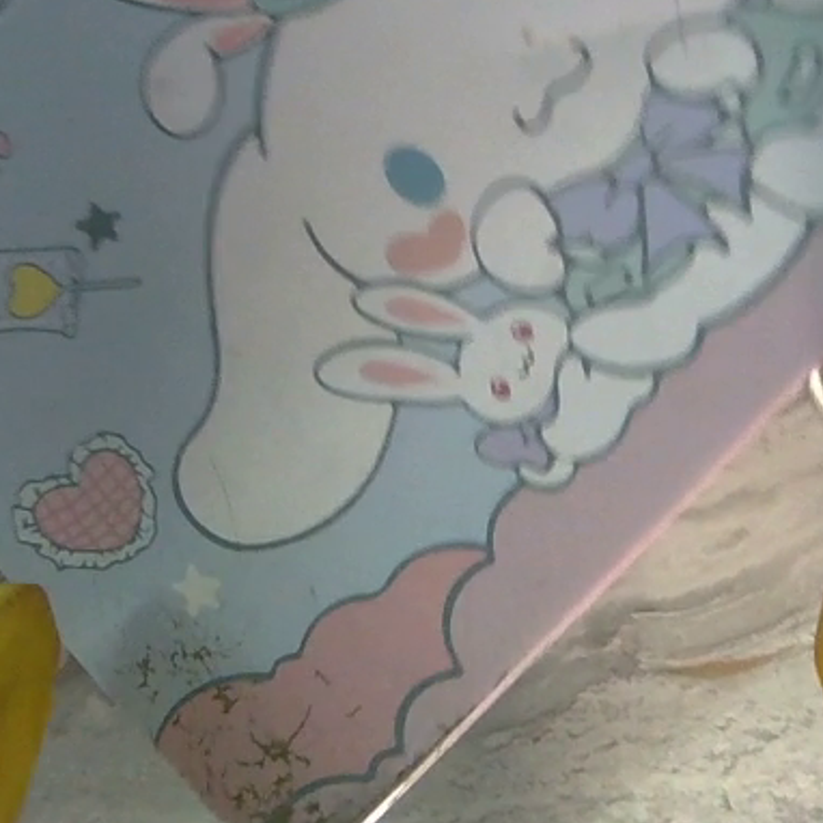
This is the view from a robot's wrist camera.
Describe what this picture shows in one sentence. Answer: A worn, flat pastel item printed with a white long-eared cartoon character and a small bunny lies on a marble-patterned surface, with yellow gripper fingers at the left and right edges.
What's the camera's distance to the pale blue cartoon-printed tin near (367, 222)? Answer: 9.9 centimetres.
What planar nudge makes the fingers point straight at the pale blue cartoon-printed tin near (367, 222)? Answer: Left 0.7 centimetres; up 3.7 centimetres.
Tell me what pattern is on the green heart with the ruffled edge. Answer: The heart with the ruffled edge is pink, not green, and it has a crisscross pattern.
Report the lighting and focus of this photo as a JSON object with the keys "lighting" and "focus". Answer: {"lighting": "dim and muted, with a bright sheen on the surface at the lower right", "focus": "slightly soft"}
